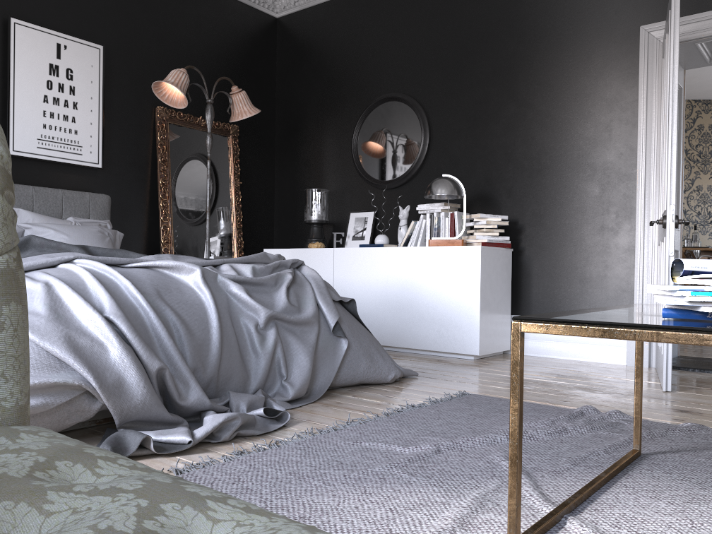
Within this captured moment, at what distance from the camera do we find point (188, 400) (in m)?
2.54

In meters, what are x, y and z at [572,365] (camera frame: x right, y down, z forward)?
(1.61, 0.73, 4.64)

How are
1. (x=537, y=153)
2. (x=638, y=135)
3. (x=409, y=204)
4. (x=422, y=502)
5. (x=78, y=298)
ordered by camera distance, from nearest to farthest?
(x=422, y=502)
(x=78, y=298)
(x=638, y=135)
(x=537, y=153)
(x=409, y=204)

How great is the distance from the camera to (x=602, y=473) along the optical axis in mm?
1994

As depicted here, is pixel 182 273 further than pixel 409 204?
No

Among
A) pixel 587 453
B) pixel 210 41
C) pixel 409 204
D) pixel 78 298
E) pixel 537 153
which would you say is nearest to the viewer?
pixel 587 453

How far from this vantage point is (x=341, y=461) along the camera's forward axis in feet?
7.07

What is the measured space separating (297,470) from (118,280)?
1.24 m

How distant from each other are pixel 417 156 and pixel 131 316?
3810mm

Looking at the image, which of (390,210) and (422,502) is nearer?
(422,502)

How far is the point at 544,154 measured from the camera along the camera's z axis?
516 cm

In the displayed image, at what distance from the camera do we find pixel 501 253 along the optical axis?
5.05m

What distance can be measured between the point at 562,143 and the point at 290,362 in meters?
3.11

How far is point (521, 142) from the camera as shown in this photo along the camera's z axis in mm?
5283

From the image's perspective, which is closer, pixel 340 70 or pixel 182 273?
pixel 182 273

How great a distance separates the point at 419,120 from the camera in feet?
19.3

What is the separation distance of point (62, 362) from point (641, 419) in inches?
84.3

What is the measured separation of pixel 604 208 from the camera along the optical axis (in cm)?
485

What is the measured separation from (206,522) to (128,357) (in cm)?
198

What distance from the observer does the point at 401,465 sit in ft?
6.93

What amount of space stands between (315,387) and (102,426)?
110 cm

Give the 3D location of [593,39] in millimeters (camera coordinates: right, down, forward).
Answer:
(1854, -1771, 4928)

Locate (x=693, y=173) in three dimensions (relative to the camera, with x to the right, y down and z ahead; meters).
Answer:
(6.14, -1.70, 11.42)
